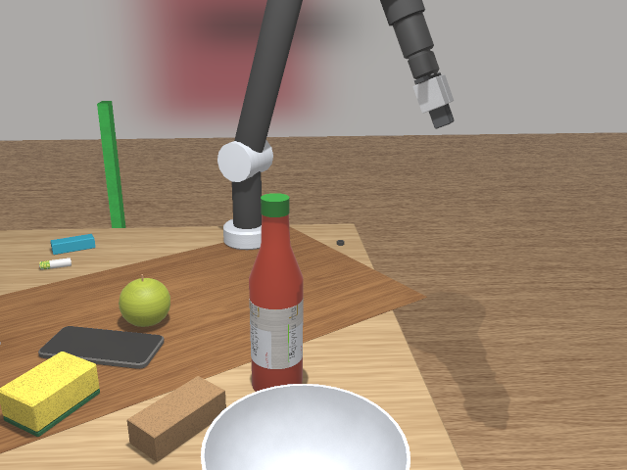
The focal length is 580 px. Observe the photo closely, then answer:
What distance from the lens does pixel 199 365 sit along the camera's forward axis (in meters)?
0.72

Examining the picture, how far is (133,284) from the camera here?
78.7 centimetres

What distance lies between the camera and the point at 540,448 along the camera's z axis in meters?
1.56

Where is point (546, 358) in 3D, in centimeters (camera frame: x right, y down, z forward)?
(76.7, 40.9, 196.2)

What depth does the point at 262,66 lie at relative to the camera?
0.95 m

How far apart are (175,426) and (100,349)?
215mm

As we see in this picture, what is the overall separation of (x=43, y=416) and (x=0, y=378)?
13.5 centimetres

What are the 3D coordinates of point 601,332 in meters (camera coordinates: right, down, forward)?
(1.025, 0.348, 2.129)

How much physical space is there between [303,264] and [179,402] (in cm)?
44.4

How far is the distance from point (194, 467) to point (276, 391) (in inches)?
4.24

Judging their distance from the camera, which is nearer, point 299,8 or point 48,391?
point 48,391

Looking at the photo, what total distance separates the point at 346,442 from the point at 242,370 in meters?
0.19

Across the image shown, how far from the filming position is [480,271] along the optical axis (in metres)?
2.60

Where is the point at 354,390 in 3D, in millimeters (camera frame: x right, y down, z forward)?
(47, 181, 682)

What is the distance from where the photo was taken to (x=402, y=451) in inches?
19.84

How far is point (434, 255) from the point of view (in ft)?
9.08

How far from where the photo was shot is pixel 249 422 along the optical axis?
558 mm

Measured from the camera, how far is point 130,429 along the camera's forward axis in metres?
0.58

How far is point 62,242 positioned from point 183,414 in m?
0.58
